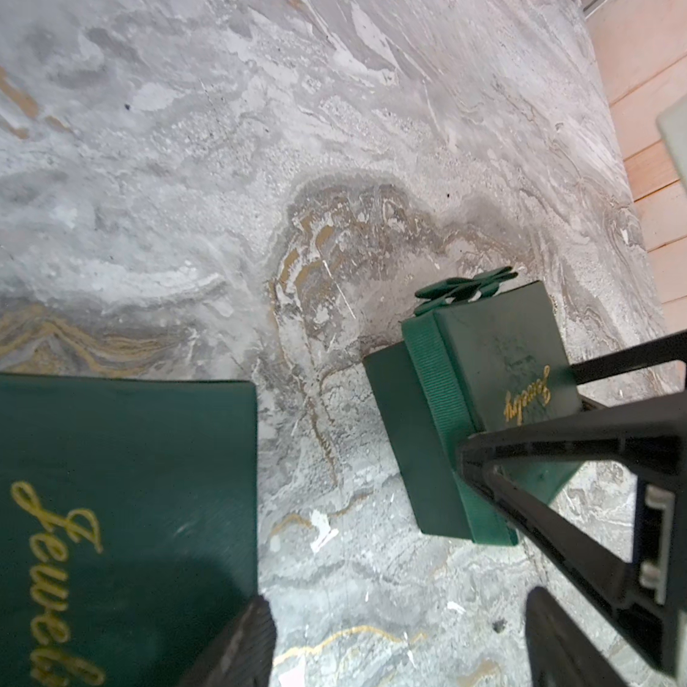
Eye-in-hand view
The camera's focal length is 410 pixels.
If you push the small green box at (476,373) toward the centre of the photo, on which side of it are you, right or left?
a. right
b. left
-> a. right
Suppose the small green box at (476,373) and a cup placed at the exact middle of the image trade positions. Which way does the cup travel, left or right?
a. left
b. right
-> b. right
